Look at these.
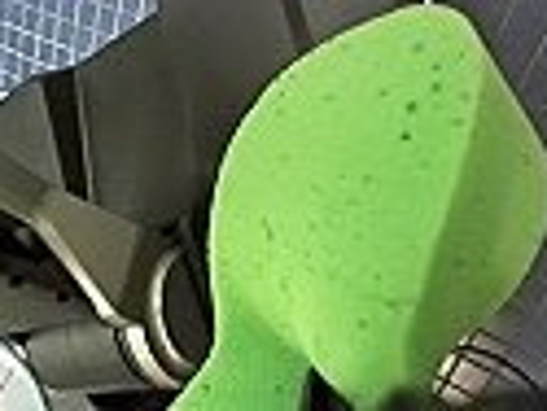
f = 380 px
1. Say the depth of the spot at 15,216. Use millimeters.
254mm
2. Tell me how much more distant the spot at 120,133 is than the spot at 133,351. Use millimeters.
171mm
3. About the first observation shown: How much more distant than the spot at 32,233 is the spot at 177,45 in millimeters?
115mm
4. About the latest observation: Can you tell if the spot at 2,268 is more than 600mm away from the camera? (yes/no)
no
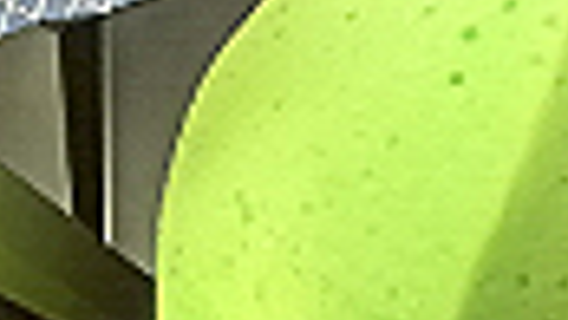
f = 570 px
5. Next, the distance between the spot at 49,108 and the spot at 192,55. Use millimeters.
118mm
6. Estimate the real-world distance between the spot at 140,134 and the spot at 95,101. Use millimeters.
50mm
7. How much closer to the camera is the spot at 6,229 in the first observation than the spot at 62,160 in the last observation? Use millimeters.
157mm
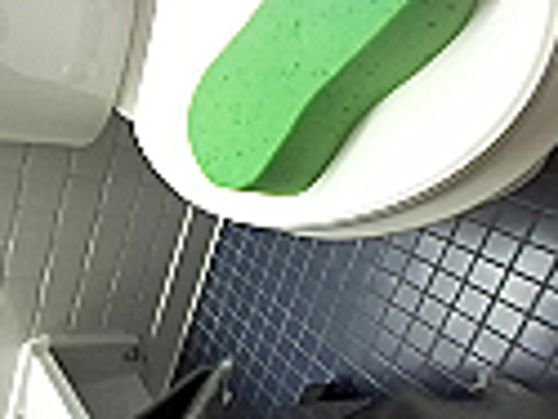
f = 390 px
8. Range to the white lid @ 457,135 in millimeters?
247mm
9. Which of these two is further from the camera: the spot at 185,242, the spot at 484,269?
the spot at 185,242
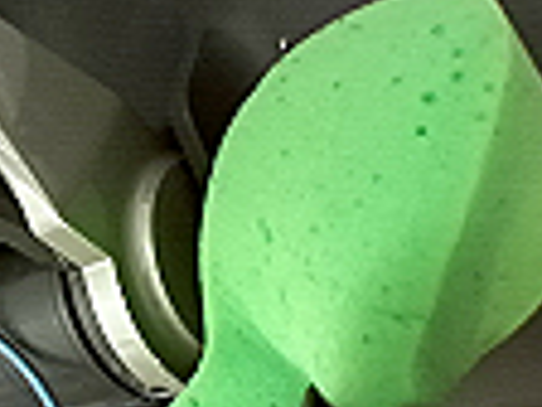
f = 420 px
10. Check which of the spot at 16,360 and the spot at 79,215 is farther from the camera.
the spot at 16,360
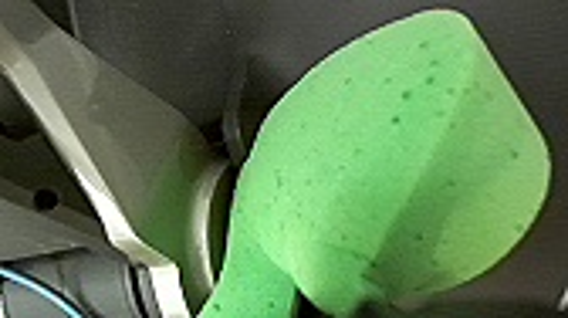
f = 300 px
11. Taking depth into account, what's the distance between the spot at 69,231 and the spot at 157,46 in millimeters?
209mm
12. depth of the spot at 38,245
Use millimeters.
130mm
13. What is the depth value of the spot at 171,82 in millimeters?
268mm
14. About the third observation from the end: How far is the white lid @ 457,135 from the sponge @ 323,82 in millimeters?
92mm
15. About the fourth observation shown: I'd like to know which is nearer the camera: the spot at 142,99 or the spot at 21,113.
the spot at 21,113
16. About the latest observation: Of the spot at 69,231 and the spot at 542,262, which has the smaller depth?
the spot at 69,231
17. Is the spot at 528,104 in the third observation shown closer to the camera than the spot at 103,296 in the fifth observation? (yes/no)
no
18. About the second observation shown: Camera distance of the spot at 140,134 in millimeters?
440mm
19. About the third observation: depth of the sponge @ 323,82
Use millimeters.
243mm
